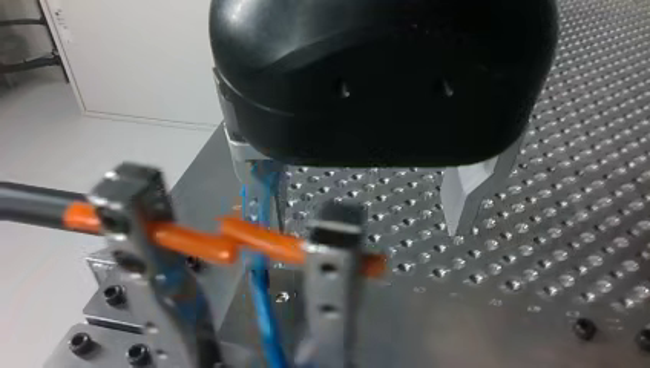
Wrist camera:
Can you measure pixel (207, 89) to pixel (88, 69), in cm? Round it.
42

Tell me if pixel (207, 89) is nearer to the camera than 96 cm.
No

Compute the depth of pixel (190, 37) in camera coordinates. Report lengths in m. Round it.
1.45

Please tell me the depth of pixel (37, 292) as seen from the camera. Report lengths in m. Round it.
1.15

